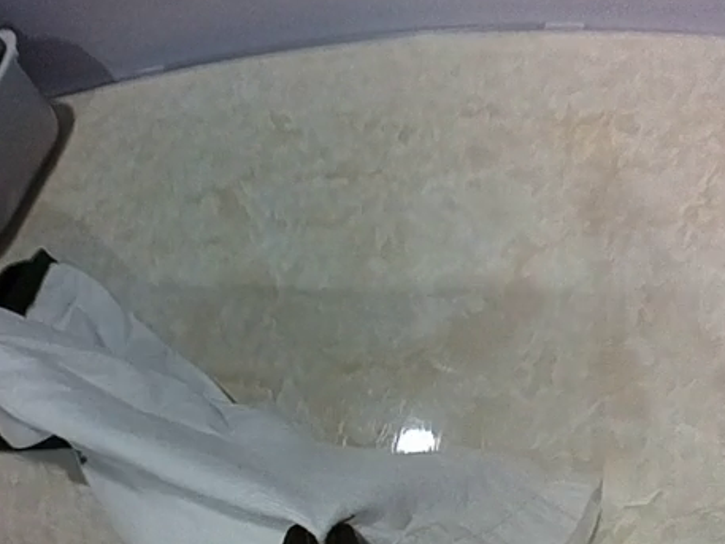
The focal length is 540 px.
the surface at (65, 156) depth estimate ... 596 mm.
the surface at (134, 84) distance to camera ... 630 mm.
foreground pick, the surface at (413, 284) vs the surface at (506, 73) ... The surface at (413, 284).
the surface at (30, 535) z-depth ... 367 mm.
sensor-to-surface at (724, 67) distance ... 436 mm.
